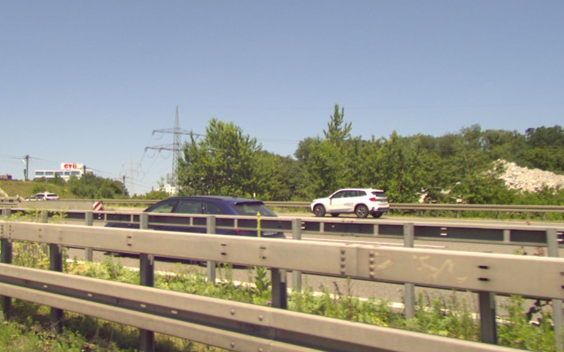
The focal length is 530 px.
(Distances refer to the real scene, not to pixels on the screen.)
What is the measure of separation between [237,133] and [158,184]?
36.3 feet

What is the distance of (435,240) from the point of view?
5775 mm

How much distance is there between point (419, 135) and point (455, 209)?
7215mm

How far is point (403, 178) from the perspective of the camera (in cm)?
3574

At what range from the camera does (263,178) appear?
47299mm

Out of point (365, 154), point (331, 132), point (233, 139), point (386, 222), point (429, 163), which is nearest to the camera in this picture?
point (386, 222)

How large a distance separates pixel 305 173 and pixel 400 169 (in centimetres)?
770

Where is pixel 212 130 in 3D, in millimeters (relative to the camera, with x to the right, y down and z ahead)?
(-6324, -4074, 48584)

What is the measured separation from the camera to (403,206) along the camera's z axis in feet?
95.4

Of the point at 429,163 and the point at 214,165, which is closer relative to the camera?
the point at 429,163

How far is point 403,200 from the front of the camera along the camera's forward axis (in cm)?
2914

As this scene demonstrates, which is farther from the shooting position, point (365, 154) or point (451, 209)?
point (365, 154)

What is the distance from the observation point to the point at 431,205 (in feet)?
119

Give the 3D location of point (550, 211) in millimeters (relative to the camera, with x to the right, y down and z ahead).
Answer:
(12528, 1647, 28017)

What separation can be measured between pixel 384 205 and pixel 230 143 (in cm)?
1992

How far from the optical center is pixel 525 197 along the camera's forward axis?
3268 centimetres

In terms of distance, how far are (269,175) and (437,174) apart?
15246mm

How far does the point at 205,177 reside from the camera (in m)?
47.1

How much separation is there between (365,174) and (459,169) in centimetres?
583

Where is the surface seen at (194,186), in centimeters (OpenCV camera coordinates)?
(-816, 99, 4924)

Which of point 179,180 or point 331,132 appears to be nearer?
point 179,180

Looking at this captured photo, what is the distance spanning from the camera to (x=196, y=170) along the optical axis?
4857cm

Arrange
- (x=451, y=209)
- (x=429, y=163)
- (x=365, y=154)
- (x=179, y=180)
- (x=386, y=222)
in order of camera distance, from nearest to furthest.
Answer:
(x=386, y=222), (x=451, y=209), (x=429, y=163), (x=365, y=154), (x=179, y=180)
